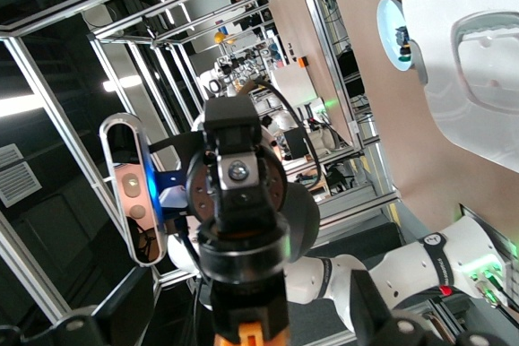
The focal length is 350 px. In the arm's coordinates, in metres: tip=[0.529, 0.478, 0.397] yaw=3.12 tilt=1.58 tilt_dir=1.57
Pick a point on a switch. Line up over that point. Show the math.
Switch: pixel (248, 343)
Spot straight below the gripper: right of the image
Gap right in the image ≈ 0.034 m (as if seen from straight overhead; perspective puts the point's pixel left of the landing spot)
Gap up in the image ≈ -0.004 m
Image right, in the arm's axes = (cos(yaw), sin(yaw)) = (cos(3.12), sin(3.12)) = (-1.000, 0.022)
Image up, in the arm's axes = (-sin(yaw), cos(yaw)) = (-0.022, -1.000)
Move = gap right * image right + gap up * image up = 0.034 * (-1.000, 0.022) + (-0.004) * (-0.022, -1.000) = (-0.034, 0.005) m
Goal = tip + move = (0.529, 0.478) + (-0.034, 0.005) = (0.495, 0.483) m
Distance to move = sqrt((-0.034)^2 + 0.005^2) = 0.034 m
Lined up before moving (within 0.02 m)? 0.034 >= 0.02, so no
